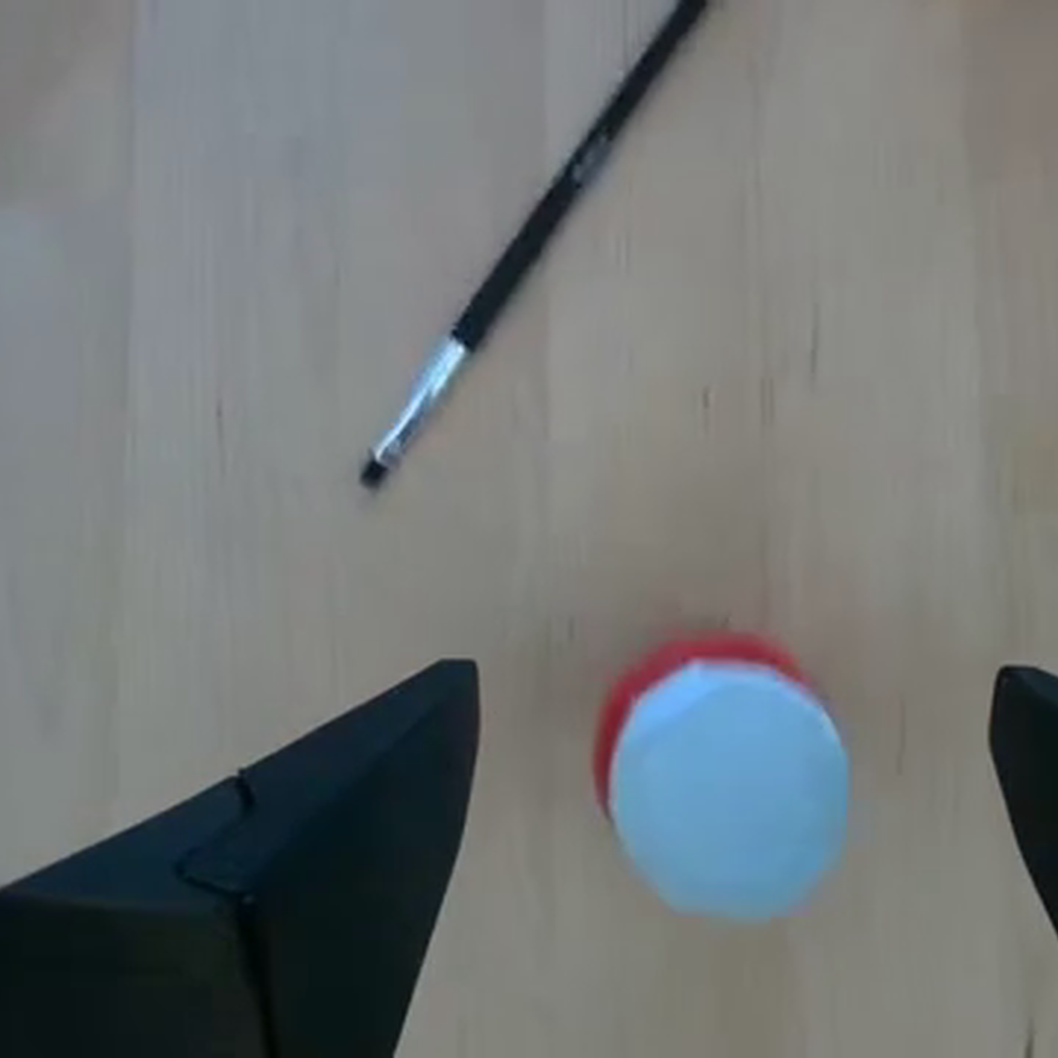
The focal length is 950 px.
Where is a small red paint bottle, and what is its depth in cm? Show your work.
Position in the image: (715, 771)
Edges: (614, 833), (832, 724)
Apparent size = sqrt((832 - 614)^2 + (833 - 724)^2) = 244 px
True size ≈ 2.7 cm
Distance = focal length * true size / apparent size = 950 * 2.7 / 244 = 10.5 cm
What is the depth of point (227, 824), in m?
0.066
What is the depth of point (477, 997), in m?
0.198
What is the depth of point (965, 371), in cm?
20.6
